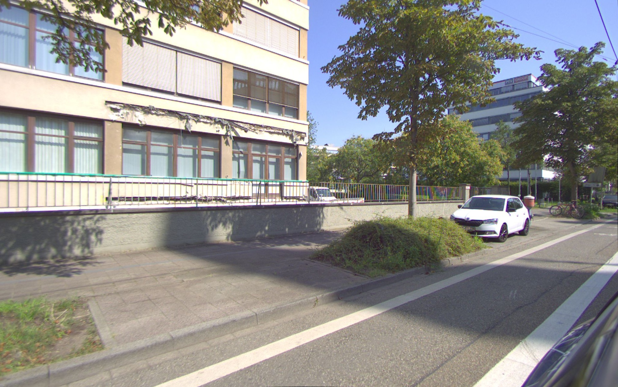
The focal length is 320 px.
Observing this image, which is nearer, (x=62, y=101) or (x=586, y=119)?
(x=62, y=101)

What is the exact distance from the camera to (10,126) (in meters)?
13.2

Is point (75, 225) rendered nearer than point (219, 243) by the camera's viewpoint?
Yes

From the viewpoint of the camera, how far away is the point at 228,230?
9.07 metres

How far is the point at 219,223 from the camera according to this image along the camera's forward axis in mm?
8878

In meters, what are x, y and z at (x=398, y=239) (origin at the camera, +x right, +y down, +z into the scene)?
(2.00, 1.02, 6.81)

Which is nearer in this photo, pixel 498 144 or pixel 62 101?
pixel 62 101

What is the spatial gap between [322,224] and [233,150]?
1003 cm

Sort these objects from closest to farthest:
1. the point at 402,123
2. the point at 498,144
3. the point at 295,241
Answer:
the point at 402,123
the point at 295,241
the point at 498,144

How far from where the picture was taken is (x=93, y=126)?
14985 millimetres

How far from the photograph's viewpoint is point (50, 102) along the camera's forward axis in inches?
533

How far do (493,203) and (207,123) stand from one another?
1459cm

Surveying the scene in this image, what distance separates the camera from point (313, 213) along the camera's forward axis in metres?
11.1

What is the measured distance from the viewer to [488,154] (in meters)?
26.0

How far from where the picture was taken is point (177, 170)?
17.3 m

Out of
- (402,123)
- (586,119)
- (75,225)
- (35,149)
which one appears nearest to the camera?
(75,225)

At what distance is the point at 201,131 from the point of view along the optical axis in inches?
708

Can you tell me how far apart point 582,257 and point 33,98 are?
19246mm

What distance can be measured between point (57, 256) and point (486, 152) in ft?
91.5

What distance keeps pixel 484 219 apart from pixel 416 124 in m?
4.21

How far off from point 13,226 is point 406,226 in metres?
7.95

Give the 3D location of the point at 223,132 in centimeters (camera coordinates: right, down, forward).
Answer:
(-474, -324, 1865)

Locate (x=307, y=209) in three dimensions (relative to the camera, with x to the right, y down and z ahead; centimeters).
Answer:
(8, 64, 1094)
